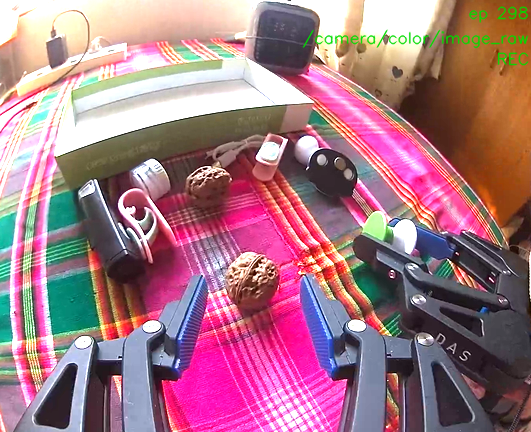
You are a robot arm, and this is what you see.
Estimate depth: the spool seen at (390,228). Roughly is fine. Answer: I'd say 0.15 meters.
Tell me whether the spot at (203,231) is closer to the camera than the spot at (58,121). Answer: Yes.
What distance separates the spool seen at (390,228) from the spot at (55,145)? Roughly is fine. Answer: It's about 0.32 meters.
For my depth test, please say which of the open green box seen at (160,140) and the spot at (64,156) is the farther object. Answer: Probably the open green box seen at (160,140).
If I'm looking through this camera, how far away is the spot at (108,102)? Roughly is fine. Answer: 0.22 meters from the camera.
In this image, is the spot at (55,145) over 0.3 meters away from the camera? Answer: No.
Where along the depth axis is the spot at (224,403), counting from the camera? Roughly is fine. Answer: The camera is 0.09 meters from the spot at (224,403).
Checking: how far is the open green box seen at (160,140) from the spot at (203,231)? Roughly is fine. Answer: 0.08 meters or so.
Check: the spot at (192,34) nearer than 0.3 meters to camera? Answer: No.
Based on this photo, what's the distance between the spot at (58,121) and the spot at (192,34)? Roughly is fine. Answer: Roughly 0.50 meters in a straight line.
